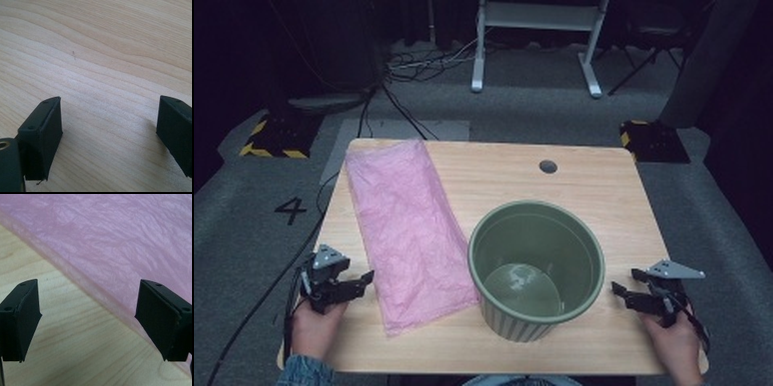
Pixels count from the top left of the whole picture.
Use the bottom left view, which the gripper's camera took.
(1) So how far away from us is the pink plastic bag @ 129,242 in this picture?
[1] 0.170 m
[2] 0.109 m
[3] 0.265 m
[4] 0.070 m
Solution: 1
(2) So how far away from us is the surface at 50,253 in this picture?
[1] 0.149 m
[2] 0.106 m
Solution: 1
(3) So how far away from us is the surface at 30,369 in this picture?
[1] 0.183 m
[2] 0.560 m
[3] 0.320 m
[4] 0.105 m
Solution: 4
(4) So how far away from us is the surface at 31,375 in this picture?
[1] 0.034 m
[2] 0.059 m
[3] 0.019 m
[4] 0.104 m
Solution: 4
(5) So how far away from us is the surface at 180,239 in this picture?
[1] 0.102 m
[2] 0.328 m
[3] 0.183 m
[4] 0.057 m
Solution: 3
